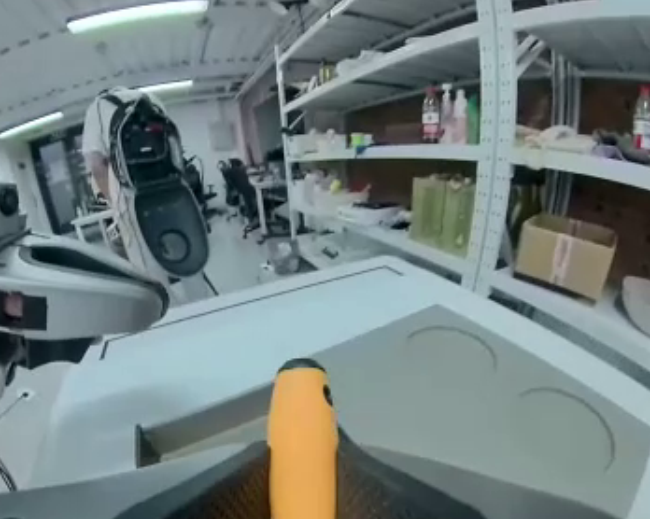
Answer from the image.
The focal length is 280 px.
Depth-wise, of the point at (411, 155) and the orange-handled screwdriver at (301, 512), the nearer is the orange-handled screwdriver at (301, 512).
Depth-wise, of the point at (415, 79) and the point at (68, 131), the nearer is the point at (415, 79).
Depth-wise, of the point at (540, 187) and the point at (297, 133), the nearer is the point at (540, 187).
Depth-wise, of the point at (340, 193) and the point at (146, 66), the nearer is the point at (340, 193).
